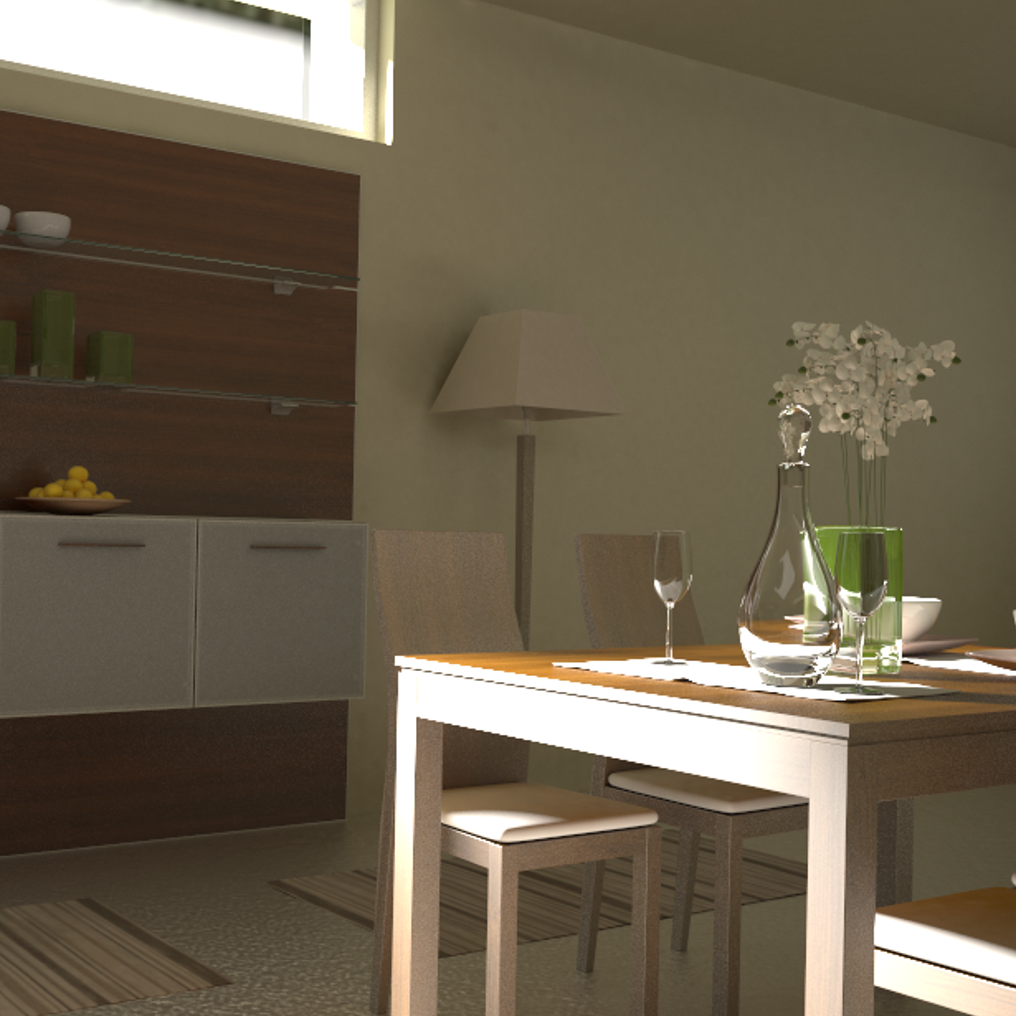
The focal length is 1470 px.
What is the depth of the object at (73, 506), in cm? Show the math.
Endpoints: (15, 501), (130, 503)
Actual span: about 34.2 cm
Apparent span = sqrt((130 - 15)^2 + (503 - 501)^2) = 115 px
Distance from the camera = focal length * actual span / apparent span = 1470 * 34.2 / 115 = 437.2 cm
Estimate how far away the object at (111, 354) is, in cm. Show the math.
Endpoints: (109, 331), (109, 383)
Actual span: about 15.9 cm
Apparent span = 383 - 331 = 52 px
Distance from the camera = focal length * actual span / apparent span = 1470 * 15.9 / 52 = 449.5 cm
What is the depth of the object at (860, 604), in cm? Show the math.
Endpoints: (860, 528), (860, 694)
Actual span: about 24.2 cm
Apparent span = 694 - 528 = 166 px
Distance from the camera = focal length * actual span / apparent span = 1470 * 24.2 / 166 = 214.3 cm
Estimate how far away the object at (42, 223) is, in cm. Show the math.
Endpoints: (13, 220), (71, 227)
Actual span: about 17.1 cm
Apparent span = sqrt((71 - 13)^2 + (227 - 220)^2) = 58 px
Distance from the camera = focal length * actual span / apparent span = 1470 * 17.1 / 58 = 433.4 cm
